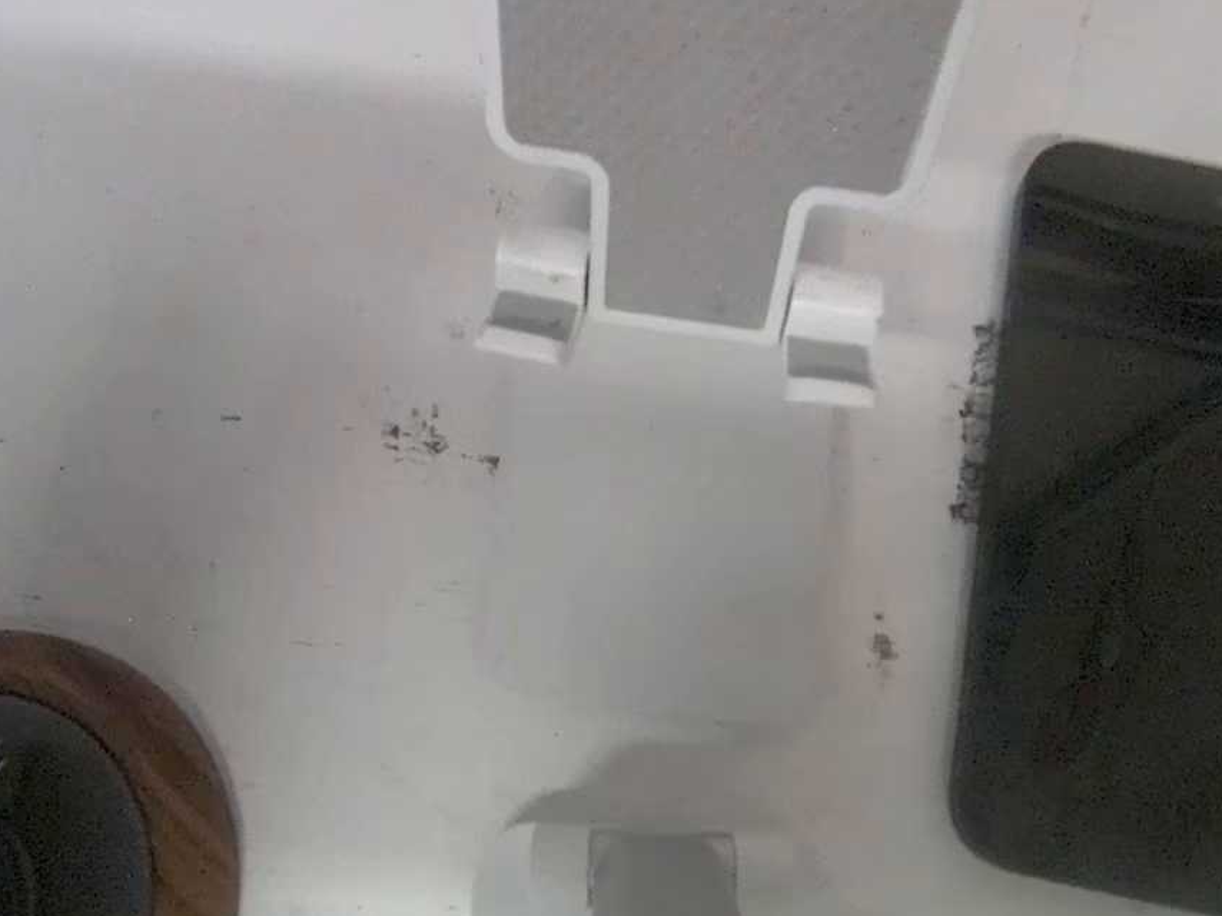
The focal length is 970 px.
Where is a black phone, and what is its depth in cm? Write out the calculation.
Location: (1156, 560)
Edges: (1137, 897), (1180, 161)
Apparent size = √((1180 - 1137)² + (897 - 161)²) = 737 px
Real size ≈ 14.8 cm
Depth = focal length · real size / apparent size = 970 · 14.8 / 737 = 19.5 cm
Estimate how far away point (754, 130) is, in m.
0.139
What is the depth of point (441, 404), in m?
0.203
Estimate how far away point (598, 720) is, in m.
0.188
